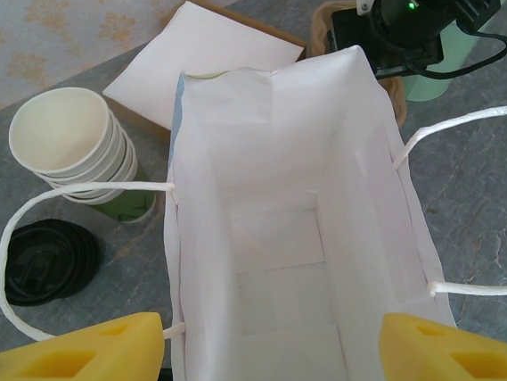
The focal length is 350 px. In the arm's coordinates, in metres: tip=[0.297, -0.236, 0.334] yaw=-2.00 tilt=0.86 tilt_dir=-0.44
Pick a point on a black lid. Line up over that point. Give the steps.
Black lid: pixel (53, 253)
Going straight down, the gripper lands at: (271, 346)
Gap right in the picture ≈ -0.243 m
Gap up in the picture ≈ 0.097 m
Picture right, in the arm's axes = (cos(yaw), sin(yaw)) = (cos(-2.00), sin(-2.00)) = (-0.416, -0.909)
Picture up, in the arm's axes = (-sin(yaw), cos(yaw)) = (0.909, -0.416)
Move = gap right × picture right + gap up × picture up = -0.243 × (-0.416, -0.909) + 0.097 × (0.909, -0.416) = (0.189, 0.181) m
Goal = tip + move = (0.297, -0.236) + (0.189, 0.181) = (0.486, -0.055) m
Length of the move = √(0.189² + 0.181²) = 0.262 m
Lined up before the move (within 0.02 m)? 0.262 ≥ 0.02, so no
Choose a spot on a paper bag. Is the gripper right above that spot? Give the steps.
Paper bag: pixel (298, 240)
Going straight down, the gripper lands at: (271, 346)
Gap right in the picture ≈ 0.035 m
Gap up in the picture ≈ 0.121 m
Picture right, in the arm's axes = (cos(yaw), sin(yaw)) = (cos(-2.00), sin(-2.00)) = (-0.416, -0.909)
Picture up, in the arm's axes = (-sin(yaw), cos(yaw)) = (0.909, -0.416)
Move = gap right × picture right + gap up × picture up = 0.035 × (-0.416, -0.909) + 0.121 × (0.909, -0.416) = (0.095, -0.082) m
Goal = tip + move = (0.297, -0.236) + (0.095, -0.082) = (0.392, -0.318) m
Length of the move = √(0.095² + (-0.082)²) = 0.125 m
Lined up (within 0.02 m)? 0.125 ≥ 0.02, so no
